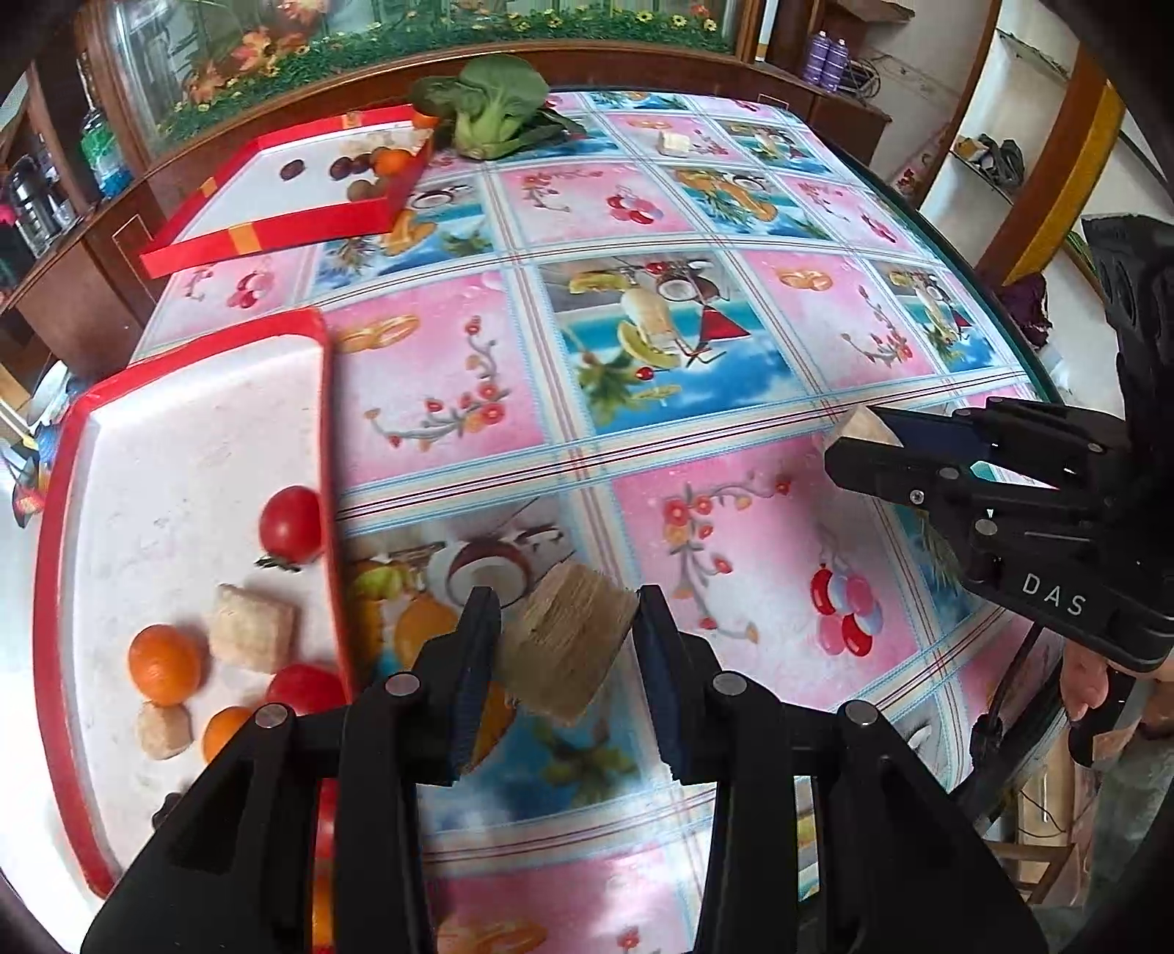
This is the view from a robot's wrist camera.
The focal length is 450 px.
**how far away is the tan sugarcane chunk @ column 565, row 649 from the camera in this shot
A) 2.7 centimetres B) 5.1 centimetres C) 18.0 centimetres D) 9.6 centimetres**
D

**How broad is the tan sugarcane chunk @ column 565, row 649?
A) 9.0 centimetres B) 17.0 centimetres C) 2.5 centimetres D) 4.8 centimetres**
C

